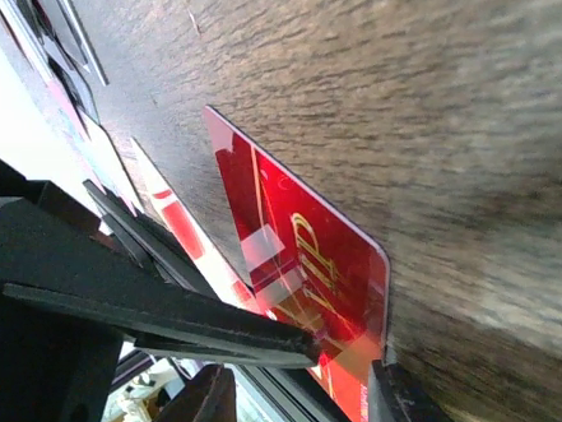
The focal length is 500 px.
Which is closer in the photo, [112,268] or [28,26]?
[112,268]

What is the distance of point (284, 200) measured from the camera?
0.093 metres

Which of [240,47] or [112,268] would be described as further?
[112,268]

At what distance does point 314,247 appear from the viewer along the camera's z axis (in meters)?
0.094

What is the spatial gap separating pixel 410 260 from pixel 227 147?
0.052m

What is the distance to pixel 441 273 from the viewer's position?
62 millimetres

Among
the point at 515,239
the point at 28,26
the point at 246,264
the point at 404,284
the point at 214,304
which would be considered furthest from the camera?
the point at 28,26

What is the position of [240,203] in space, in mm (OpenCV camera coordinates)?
(-10, -2, 119)

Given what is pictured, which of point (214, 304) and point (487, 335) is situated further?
point (214, 304)

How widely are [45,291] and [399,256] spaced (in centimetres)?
7.8

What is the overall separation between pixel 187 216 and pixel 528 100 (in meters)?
0.154

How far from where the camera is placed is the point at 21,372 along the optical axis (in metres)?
0.133

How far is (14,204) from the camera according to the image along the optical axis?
11.5cm

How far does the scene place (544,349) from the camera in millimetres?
53

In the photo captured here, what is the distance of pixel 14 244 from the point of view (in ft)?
0.365

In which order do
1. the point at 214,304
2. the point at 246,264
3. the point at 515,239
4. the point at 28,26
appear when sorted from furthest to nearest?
the point at 28,26 > the point at 246,264 > the point at 214,304 > the point at 515,239

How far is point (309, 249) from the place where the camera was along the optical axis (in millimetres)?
97

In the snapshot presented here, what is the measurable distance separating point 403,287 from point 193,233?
0.131 meters

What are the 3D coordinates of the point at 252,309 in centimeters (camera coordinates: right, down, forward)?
(-1.0, 3.4, 17.3)

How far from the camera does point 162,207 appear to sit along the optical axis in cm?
22.0

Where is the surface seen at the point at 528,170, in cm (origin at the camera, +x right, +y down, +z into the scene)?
(2.1, -0.4, 4.2)

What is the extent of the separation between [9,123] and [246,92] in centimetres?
71.4

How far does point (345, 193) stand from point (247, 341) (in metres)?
0.049
